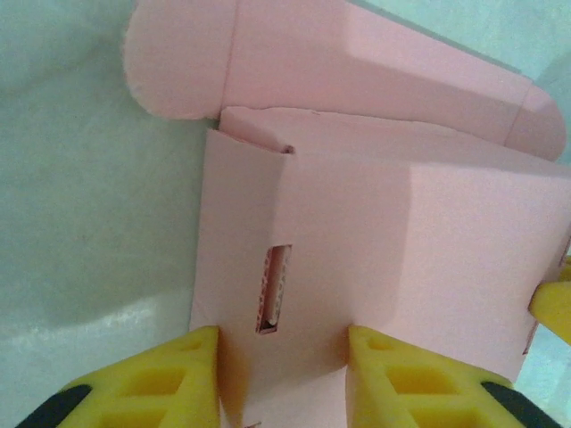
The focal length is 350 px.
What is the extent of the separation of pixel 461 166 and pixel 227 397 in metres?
0.08

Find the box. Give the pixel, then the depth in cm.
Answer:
(384, 224), 8.1 cm

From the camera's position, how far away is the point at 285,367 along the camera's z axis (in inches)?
3.19

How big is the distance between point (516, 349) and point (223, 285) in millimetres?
146

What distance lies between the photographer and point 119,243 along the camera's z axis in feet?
0.31

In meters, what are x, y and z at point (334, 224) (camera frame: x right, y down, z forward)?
(0.011, 0.002, 0.073)

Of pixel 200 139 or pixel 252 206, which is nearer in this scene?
pixel 252 206

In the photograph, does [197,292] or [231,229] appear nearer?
[231,229]

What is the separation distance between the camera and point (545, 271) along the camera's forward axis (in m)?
0.14

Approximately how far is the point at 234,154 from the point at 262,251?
0.02m

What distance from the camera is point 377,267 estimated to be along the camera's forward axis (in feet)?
0.28

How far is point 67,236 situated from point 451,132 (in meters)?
0.14

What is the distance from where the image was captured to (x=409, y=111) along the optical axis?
128 mm

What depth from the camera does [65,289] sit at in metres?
0.09

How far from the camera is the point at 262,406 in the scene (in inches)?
3.22

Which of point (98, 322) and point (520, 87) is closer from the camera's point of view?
point (98, 322)

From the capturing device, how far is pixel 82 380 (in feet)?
0.21

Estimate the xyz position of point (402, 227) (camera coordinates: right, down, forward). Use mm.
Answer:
(30, 3, 85)
